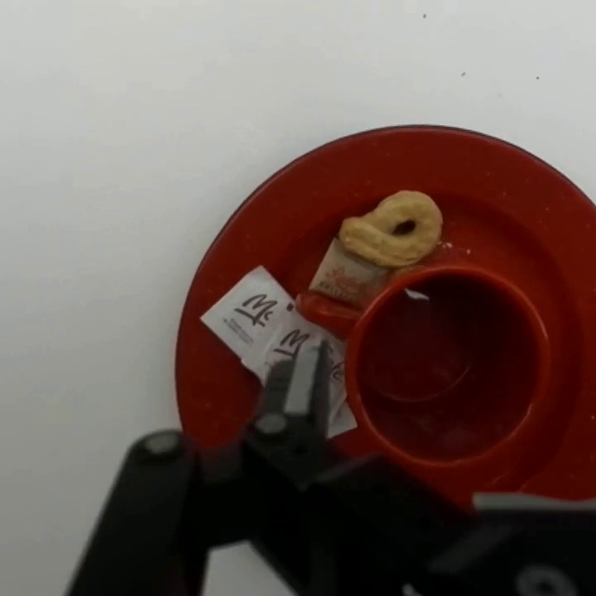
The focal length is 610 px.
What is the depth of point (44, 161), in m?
0.313
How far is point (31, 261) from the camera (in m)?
0.318
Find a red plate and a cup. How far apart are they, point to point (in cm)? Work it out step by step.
Red plate: pixel (526, 226), depth ~ 32.9 cm
Cup: pixel (445, 336), depth ~ 34.1 cm
Difference in the image plane ~ 7.4 cm
Depth difference = 34.1 - 32.9 = 1.2 cm
Straight-line distance = sqrt(difference in the image plane**2 + depth difference**2) = sqrt(7.4**2 + 1.2**2) = 7.5 cm
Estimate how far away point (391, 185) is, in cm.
31.9
